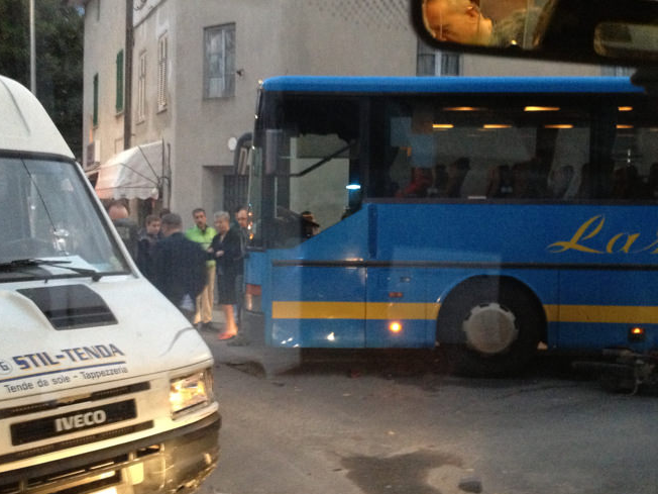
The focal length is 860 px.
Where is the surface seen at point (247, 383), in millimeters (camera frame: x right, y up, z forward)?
(-869, -1458, 9210)

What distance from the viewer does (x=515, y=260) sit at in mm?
9401

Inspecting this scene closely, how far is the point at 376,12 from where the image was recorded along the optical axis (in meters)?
13.0

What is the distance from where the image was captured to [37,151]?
522cm

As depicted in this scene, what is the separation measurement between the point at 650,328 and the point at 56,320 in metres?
7.19

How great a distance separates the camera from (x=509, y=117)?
947cm

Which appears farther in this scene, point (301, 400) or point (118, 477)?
point (301, 400)

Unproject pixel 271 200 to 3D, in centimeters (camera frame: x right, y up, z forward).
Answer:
(-64, 52, 960)

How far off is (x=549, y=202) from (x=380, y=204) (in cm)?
185

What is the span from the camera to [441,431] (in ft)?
23.8

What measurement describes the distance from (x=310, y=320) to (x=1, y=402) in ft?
20.0

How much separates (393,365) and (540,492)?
15.8ft

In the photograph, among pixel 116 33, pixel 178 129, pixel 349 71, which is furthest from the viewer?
pixel 116 33

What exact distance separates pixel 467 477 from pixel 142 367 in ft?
9.33

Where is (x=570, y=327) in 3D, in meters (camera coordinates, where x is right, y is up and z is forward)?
(2.66, -0.89, 9.42)

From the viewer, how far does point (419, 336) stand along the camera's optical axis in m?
9.50

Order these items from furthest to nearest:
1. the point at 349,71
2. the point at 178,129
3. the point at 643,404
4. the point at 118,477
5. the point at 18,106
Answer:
the point at 178,129, the point at 349,71, the point at 643,404, the point at 18,106, the point at 118,477

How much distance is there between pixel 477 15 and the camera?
9.11 ft

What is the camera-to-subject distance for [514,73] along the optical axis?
8.91 meters

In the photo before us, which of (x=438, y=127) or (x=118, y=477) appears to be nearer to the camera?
(x=118, y=477)

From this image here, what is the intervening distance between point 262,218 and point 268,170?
55 centimetres

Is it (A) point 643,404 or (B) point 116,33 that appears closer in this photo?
(A) point 643,404

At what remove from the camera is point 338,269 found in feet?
31.1
